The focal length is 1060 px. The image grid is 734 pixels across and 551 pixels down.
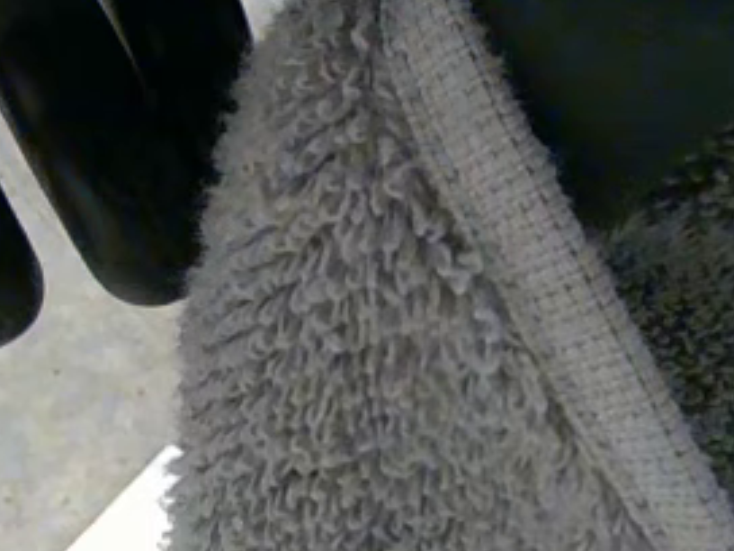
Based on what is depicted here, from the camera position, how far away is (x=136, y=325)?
2.278 feet

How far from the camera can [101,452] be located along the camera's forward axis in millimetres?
677

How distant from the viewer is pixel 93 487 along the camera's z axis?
672mm

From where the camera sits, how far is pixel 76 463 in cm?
66.9

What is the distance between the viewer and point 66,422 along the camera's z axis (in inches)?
26.32

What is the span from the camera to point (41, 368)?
0.664m

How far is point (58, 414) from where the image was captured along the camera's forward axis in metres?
0.666
